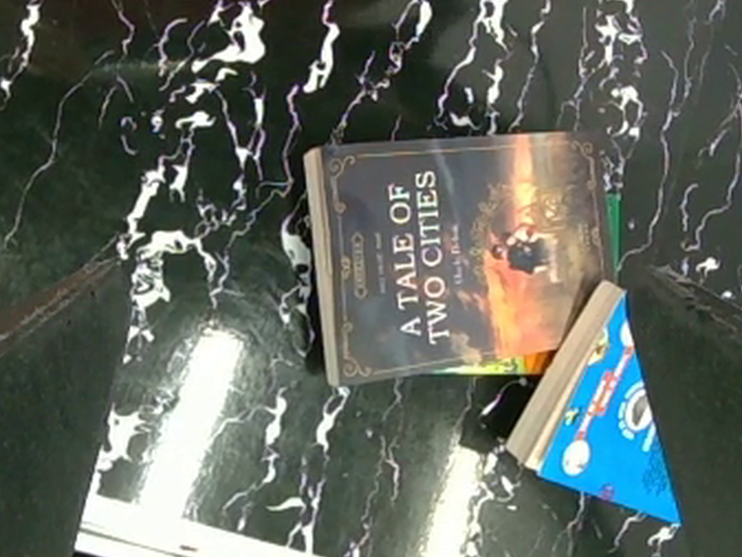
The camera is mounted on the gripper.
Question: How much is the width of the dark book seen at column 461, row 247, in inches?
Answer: 5.7 inches.

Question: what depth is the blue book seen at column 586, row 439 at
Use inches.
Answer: 22.2 inches.

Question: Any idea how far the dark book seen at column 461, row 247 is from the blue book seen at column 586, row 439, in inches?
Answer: 6.0 inches.

